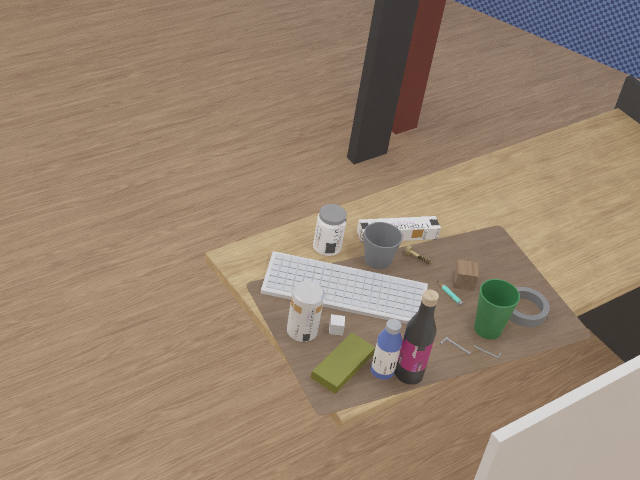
The distance between the camera and the bottle located at [387, 350] comes out to 2.09 m.
The distance from the camera to the can located at [305, 311] is 2.13 m.
Between the spot at [504, 429] and the keyboard located at [346, 287], the one that comes first in depth is the spot at [504, 429].
Measured from the camera, the farther of the spot at [278, 44] and the spot at [608, 479] is the spot at [278, 44].
